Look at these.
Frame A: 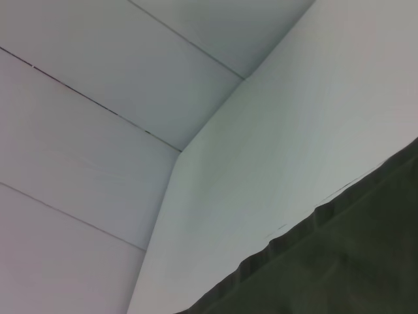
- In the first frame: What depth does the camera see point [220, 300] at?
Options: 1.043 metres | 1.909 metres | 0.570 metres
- 0.570 metres
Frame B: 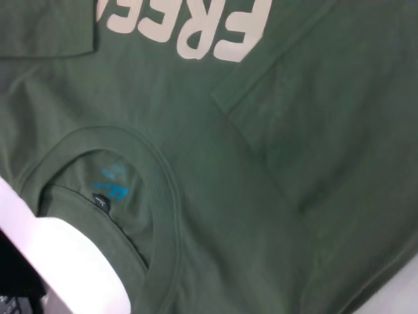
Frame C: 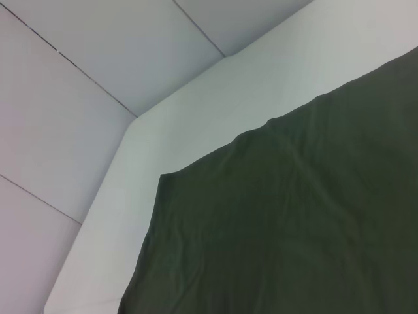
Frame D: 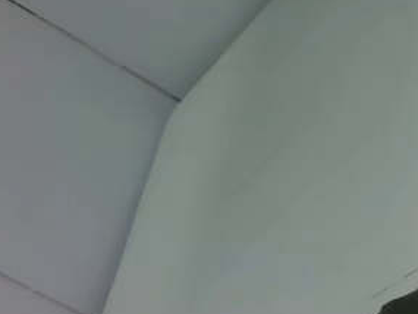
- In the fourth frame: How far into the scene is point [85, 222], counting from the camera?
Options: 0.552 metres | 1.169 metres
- 1.169 metres
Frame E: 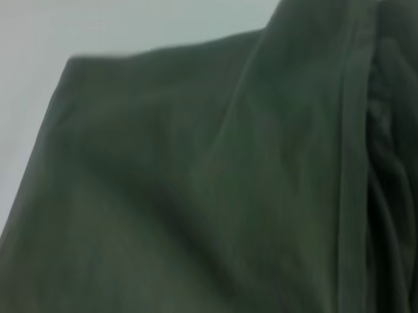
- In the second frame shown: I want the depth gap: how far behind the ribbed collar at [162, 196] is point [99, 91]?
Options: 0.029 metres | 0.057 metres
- 0.057 metres
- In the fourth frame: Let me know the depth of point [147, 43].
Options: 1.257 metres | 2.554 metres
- 1.257 metres
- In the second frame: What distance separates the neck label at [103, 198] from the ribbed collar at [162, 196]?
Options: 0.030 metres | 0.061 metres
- 0.061 metres
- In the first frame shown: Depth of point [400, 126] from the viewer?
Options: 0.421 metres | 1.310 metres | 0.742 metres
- 0.421 metres
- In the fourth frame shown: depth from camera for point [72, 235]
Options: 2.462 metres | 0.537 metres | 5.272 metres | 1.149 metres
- 1.149 metres
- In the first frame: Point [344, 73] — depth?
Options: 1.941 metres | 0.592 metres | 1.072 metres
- 0.592 metres
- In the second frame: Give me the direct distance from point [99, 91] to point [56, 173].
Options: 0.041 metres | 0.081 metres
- 0.081 metres
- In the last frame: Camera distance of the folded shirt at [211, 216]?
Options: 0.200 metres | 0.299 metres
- 0.299 metres
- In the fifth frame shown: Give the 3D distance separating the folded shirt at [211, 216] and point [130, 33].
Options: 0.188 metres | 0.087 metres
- 0.188 metres
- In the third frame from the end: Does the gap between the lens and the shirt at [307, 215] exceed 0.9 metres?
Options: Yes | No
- No
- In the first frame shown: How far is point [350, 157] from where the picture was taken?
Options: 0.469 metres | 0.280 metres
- 0.469 metres
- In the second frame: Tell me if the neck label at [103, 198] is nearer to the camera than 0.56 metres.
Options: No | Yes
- Yes
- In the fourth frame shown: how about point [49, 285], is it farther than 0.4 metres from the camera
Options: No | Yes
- Yes
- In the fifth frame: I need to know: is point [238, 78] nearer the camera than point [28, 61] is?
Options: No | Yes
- Yes
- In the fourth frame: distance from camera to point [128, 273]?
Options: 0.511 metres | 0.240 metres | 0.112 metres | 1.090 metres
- 1.090 metres
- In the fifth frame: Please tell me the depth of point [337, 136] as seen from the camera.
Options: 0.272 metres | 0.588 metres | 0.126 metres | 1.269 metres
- 0.272 metres
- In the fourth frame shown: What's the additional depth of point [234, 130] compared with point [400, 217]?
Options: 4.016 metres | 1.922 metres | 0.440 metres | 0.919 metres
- 0.440 metres
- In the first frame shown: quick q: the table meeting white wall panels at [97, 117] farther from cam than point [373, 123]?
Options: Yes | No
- Yes
